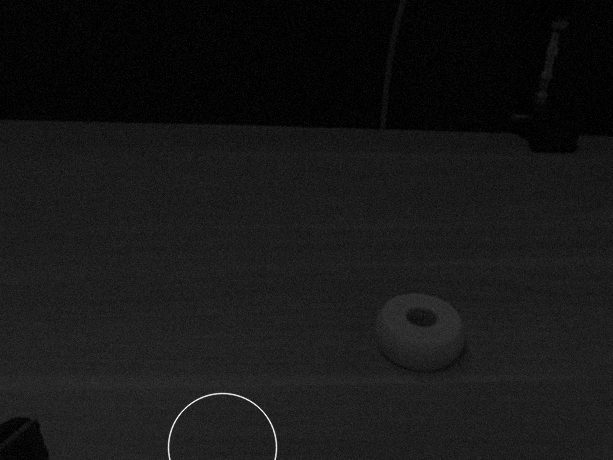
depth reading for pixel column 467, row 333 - 34.5 centimetres
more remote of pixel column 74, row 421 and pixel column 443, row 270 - pixel column 443, row 270
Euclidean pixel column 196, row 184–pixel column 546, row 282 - 27.3 centimetres
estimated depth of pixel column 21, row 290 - 36.4 centimetres
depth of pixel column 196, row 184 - 49.3 centimetres
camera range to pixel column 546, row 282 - 39.2 centimetres
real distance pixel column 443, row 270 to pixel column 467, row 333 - 6.4 centimetres
